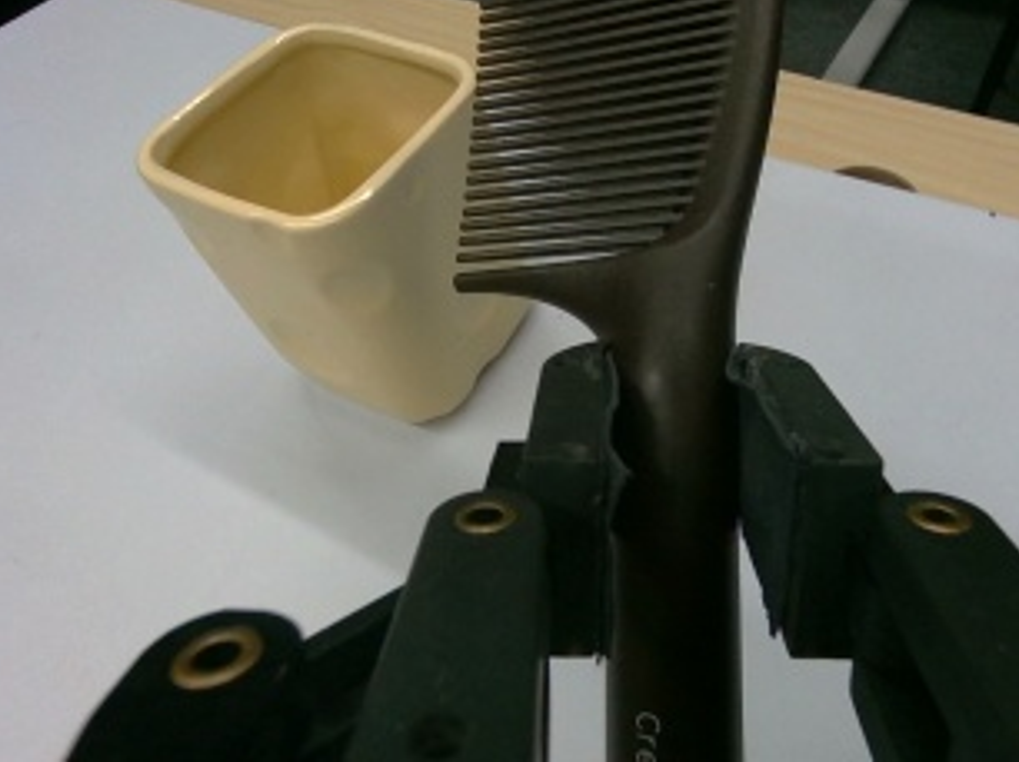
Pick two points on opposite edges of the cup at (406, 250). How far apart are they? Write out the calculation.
Actual span ≈ 12.5 cm
Edge pixels: (250, 55), (492, 357)
Span in the image = √((492 - 250)² + (357 - 55)²) = 387 px
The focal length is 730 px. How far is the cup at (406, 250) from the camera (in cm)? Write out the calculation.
Distance = focal length × actual span / span in the image = 730 × 12.5 / 387 = 23.6 cm
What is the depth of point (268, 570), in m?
0.25
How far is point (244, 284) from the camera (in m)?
0.22
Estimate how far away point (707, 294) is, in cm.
9.3
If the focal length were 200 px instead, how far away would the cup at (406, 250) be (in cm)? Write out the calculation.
Distance = focal length × actual span / span in the image = 200 × 12.5 / 387 = 6.5 cm
